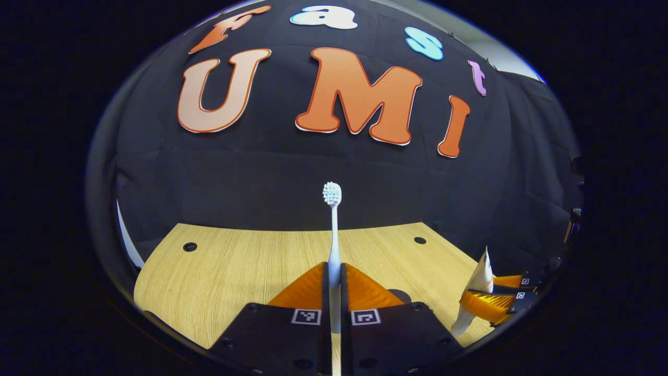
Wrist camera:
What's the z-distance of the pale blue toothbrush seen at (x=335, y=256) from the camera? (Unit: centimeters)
12.7 cm from the camera.

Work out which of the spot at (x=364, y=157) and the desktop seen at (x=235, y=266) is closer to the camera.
Closer: the desktop seen at (x=235, y=266)

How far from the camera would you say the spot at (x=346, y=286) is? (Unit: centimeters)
About 9.2 cm from the camera.

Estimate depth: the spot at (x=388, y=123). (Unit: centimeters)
The spot at (x=388, y=123) sits about 47.7 cm away.

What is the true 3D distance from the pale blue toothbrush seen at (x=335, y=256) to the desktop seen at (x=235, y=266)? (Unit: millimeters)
About 432 mm apart.

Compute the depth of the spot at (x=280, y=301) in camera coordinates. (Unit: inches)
Roughly 2.7 in.

